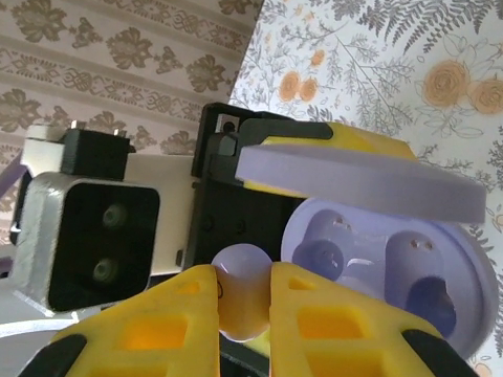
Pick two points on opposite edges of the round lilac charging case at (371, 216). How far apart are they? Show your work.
Actual size ≈ 6.5 cm
Opposite edges: (245, 148), (497, 285)
Size in the image = √((497 - 245)² + (285 - 148)²) = 287 px
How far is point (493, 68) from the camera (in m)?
0.30
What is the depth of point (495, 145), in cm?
29.1
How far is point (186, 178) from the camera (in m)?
0.18
